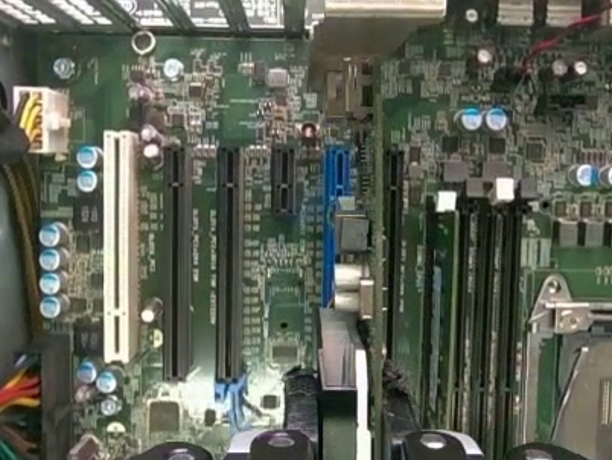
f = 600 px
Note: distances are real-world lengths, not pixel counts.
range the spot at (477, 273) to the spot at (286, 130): 3.7 inches
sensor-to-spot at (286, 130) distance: 9.1 inches
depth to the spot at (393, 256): 9.2 inches
